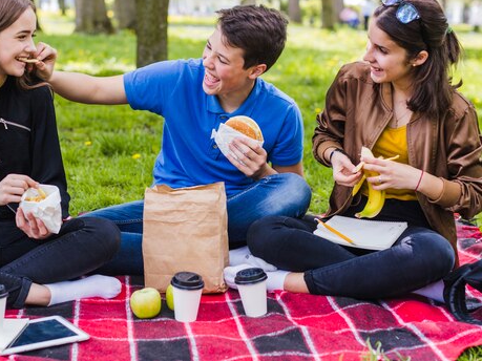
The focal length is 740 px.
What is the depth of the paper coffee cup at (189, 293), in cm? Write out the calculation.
Opposite edges: (190, 271), (180, 322)
Actual size ~ 19.2 cm
Size in the image = sqrt((190 - 180)**2 + (322 - 271)**2) = 52 px
Depth = focal length * actual size / size in the image = 740 * 19.2 / 52 = 273.2 cm
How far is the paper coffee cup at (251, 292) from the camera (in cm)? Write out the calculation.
Opposite edges: (250, 267), (251, 317)
Actual size ~ 19.3 cm
Size in the image = sqrt((251 - 250)**2 + (317 - 267)**2) = 50 px
Depth = focal length * actual size / size in the image = 740 * 19.3 / 50 = 285.6 cm
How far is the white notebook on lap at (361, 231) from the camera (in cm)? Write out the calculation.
Opposite edges: (315, 229), (399, 237)
Actual size ~ 35.8 cm
Size in the image = sqrt((399 - 315)**2 + (237 - 229)**2) = 84 px
Depth = focal length * actual size / size in the image = 740 * 35.8 / 84 = 315.4 cm
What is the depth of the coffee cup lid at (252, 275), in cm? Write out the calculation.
Opposite edges: (234, 278), (266, 274)
Actual size ~ 12.3 cm
Size in the image = sqrt((266 - 234)**2 + (278 - 274)**2) = 32 px
Depth = focal length * actual size / size in the image = 740 * 12.3 / 32 = 284.4 cm
